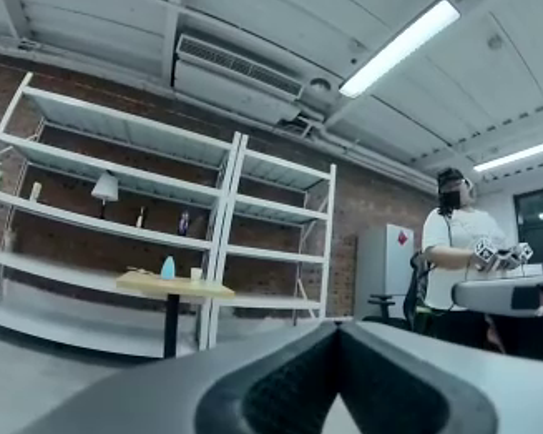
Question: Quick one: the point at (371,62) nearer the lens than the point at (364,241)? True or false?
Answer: true

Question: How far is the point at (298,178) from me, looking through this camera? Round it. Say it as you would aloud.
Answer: two hundred sixty-two centimetres

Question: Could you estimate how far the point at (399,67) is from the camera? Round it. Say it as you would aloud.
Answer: one hundred eighty-nine centimetres

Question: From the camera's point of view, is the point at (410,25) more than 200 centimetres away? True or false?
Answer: false

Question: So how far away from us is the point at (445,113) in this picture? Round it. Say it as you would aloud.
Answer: two hundred thirty-six centimetres

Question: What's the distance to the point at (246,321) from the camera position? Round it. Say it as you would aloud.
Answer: two hundred fifty-three centimetres

